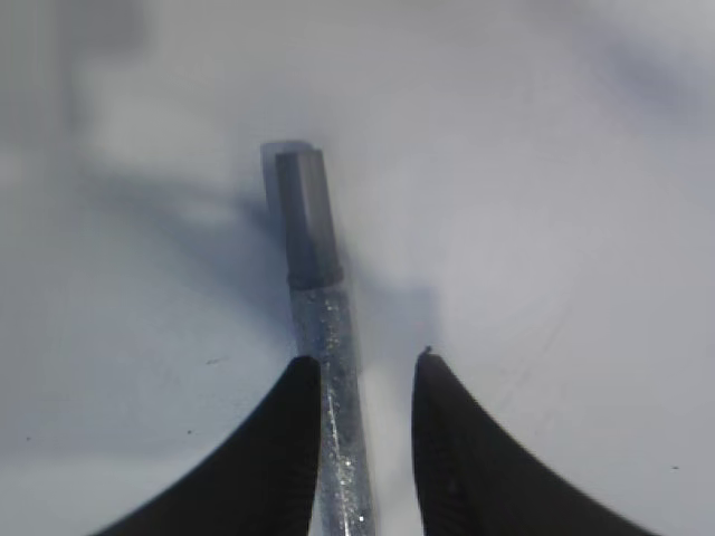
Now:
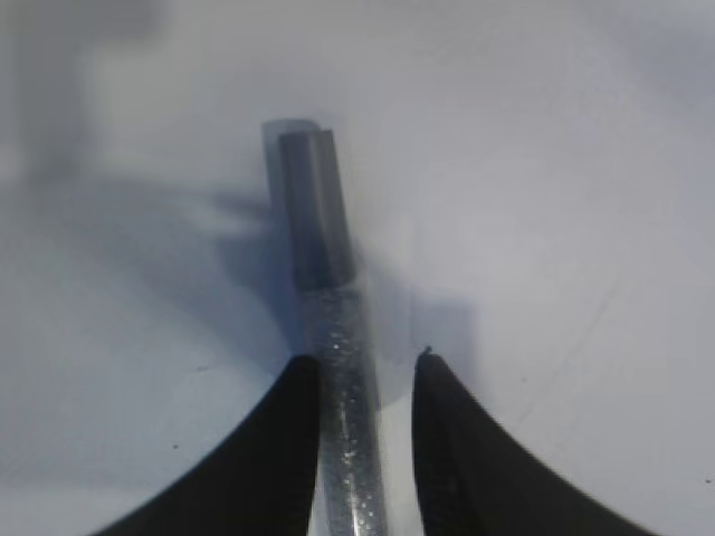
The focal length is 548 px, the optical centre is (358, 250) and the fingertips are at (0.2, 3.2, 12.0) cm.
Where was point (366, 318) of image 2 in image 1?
[351, 313]
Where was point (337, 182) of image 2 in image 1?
[326, 194]
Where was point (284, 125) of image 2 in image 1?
[281, 146]
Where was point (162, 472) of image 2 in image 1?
[178, 455]
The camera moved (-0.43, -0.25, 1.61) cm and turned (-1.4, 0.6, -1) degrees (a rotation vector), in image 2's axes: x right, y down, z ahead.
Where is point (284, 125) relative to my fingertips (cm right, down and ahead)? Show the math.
Same point in image 1: (281, 146)
Lens distortion: small
Corrected for the turn = (281, 146) rotated by (1.4, -0.6, 1) degrees = (277, 131)
Parallax in x = 277 - 284 = -7 px, too small to triangulate
Depth by eye ≈ 11.8 cm
Right of the camera = (x - centre x) × depth / focal length = (284 - 358) × 11.8 / 548 = -1.6 cm
Down from the camera = (y - centre y) × depth / focal length = (125 - 250) × 11.8 / 548 = -2.7 cm
Offset = (right, down, depth) - fingertips = (-1.6, -2.7, 11.8) - (0.2, 3.2, 12.0) = (-1.8, -5.9, -0.2) cm
Would closing now pinch that exact spot? no
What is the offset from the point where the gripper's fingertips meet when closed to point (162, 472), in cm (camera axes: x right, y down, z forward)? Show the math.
Same point in image 1: (178, 455)
Lens distortion: small
Corrected for the turn = (178, 455) rotated by (1.4, -0.6, 1) degrees = (170, 437)
Parallax in y = 437 - 472 = -35 px
Pixels from centre = 437 - 250 = 187 px
Depth = (focal length × move down - pixels from centre × move ahead) / parallax = (548 × (-0.25) - 187 × 1.61) / (-35) = (-137 - 301.07) / (-35) = -438.07 / (-35) = 12.5 cm
Right of the camera = (x - centre x) × depth / focal length = (162 - 358) × 12.5 / 548 = -4.5 cm
Down from the camera = (y - centre y) × depth / focal length = (472 - 250) × 12.5 / 548 = 5.1 cm
Offset = (right, down, depth) - fingertips = (-4.5, 5.1, 12.5) - (0.2, 3.2, 12.0) = (-4.7, 1.9, 0.5) cm
Would closing now pinch that exact spot? no
